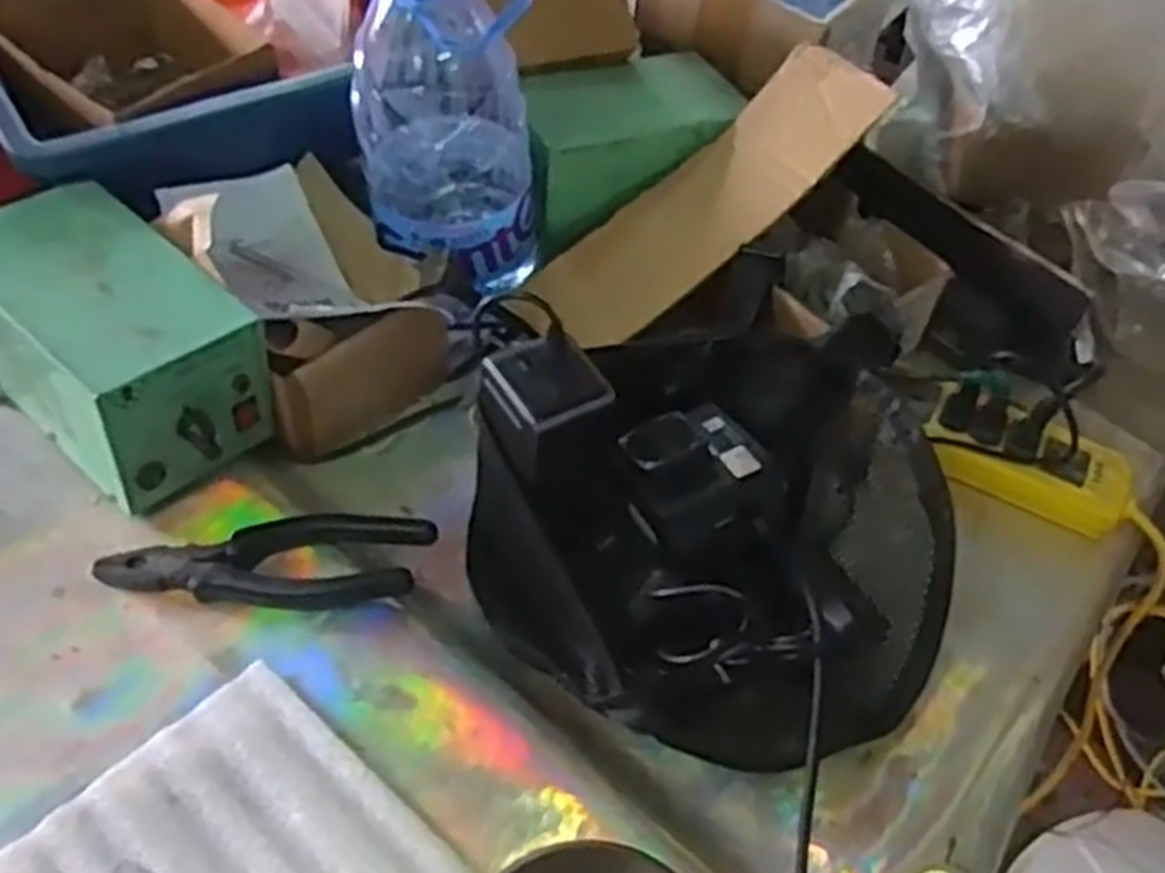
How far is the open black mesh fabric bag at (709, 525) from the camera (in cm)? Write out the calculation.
Edge pixels: (467, 550), (955, 550)
Physical size across the view ≈ 26.2 cm
Apparent size = 955 − 467 = 488 px
Focal length ≈ 1030 px
Distance = focal length × physical size ÷ apparent size = 1030 × 26.2 ÷ 488 = 55.3 cm
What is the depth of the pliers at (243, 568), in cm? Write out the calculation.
Edge pixels: (91, 570), (410, 572)
Physical size across the view ≈ 16.6 cm
Apparent size = √((410 − 91)² + (572 − 570)²) = 319 px
Distance = focal length × physical size ÷ apparent size = 1030 × 16.6 ÷ 319 = 53.6 cm
